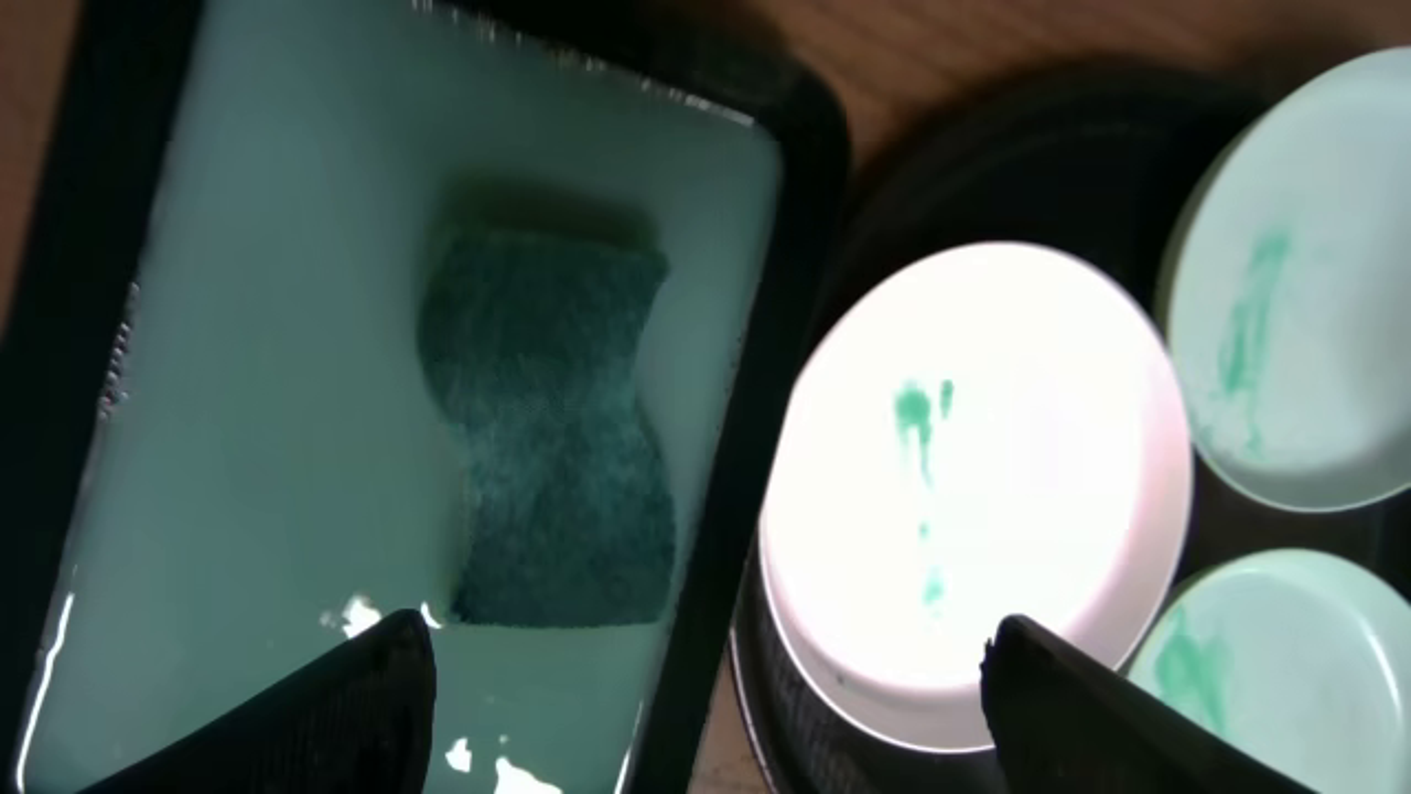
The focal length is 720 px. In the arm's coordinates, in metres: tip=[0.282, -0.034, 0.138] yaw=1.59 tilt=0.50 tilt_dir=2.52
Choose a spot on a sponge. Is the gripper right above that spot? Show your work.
Sponge: pixel (547, 431)
Spot straight below the gripper: (579, 491)
Gap right in the picture ≈ -0.009 m
Gap up in the picture ≈ 0.017 m
Picture right, in the arm's axes = (cos(yaw), sin(yaw)) = (cos(1.59), sin(1.59)) = (-0.019, 1.000)
Picture up, in the arm's axes = (-sin(yaw), cos(yaw)) = (-1.000, -0.019)
Move = gap right × picture right + gap up × picture up = -0.009 × (-0.019, 1.000) + 0.017 × (-1.000, -0.019) = (-0.017, -0.009) m
New position = tip + move = (0.282, -0.034) + (-0.017, -0.009) = (0.265, -0.043) m
Distance to move = √((-0.017)² + (-0.009)²) = 0.019 m
Lined up (within 0.02 m)? 0.019 < 0.02, so yes
